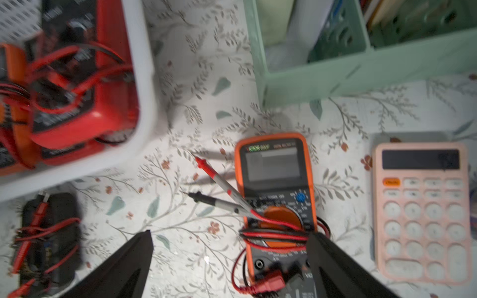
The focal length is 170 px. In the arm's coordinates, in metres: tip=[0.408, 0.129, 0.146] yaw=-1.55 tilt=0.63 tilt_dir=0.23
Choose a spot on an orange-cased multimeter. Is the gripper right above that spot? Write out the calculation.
Orange-cased multimeter: pixel (274, 176)
Where the gripper would land: (245, 209)
Error right in the image: about 0.033 m
Error up in the image: about 0.034 m
Image right, in the arm's axes = (cos(yaw), sin(yaw)) = (cos(-1.55), sin(-1.55)) = (0.021, -1.000)
Image up, in the arm's axes = (-sin(yaw), cos(yaw)) = (1.000, 0.021)
Move = error right * image right + error up * image up = 0.033 * (0.021, -1.000) + 0.034 * (1.000, 0.021) = (0.035, -0.032) m
New position = tip + move = (0.408, 0.129) + (0.035, -0.032) = (0.443, 0.097) m
Length of the move = sqrt(0.035^2 + (-0.032)^2) = 0.047 m
Lined up (within 0.02 m)? 0.047 >= 0.02, so no
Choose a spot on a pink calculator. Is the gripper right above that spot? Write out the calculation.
Pink calculator: pixel (423, 242)
Where the gripper would land: (245, 209)
Error right in the image: about 0.197 m
Error up in the image: about -0.034 m
Image right, in the arm's axes = (cos(yaw), sin(yaw)) = (cos(-1.55), sin(-1.55)) = (0.021, -1.000)
Image up, in the arm's axes = (-sin(yaw), cos(yaw)) = (1.000, 0.021)
Move = error right * image right + error up * image up = 0.197 * (0.021, -1.000) + (-0.034) * (1.000, 0.021) = (-0.030, -0.198) m
New position = tip + move = (0.408, 0.129) + (-0.030, -0.198) = (0.378, -0.069) m
Length of the move = sqrt((-0.030)^2 + (-0.198)^2) = 0.200 m
Lined up (within 0.02 m)? 0.200 >= 0.02, so no
